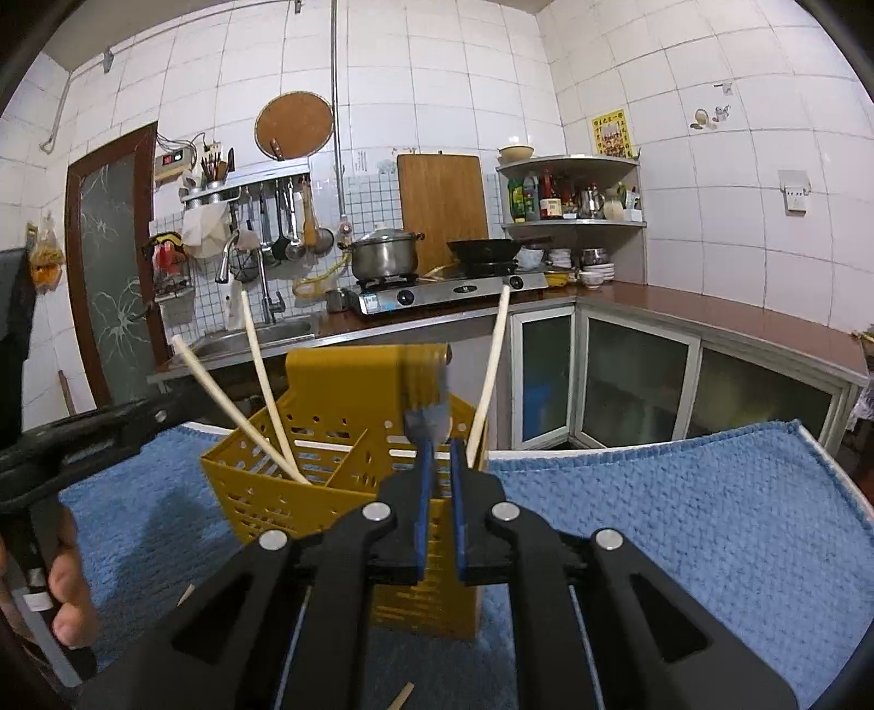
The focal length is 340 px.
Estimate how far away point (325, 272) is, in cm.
138.4
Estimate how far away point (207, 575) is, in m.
0.185
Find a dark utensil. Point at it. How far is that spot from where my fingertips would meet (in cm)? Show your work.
Where the fingertips would meet: pixel (440, 452), depth ≈ 12.9 cm
Dark utensil: pixel (474, 250), depth ≈ 124.5 cm
Ahead = object depth - fingertip depth = 124.5 - 12.9 = 111.6 cm
Right of the fingertips ≈ 14.1 cm
Down from the fingertips ≈ -45.5 cm
Total distance = √(ahead² + right² + down²) = √(111.6² + 14.1² + (-45.5)²) = 121.3 cm
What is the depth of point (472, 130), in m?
1.445
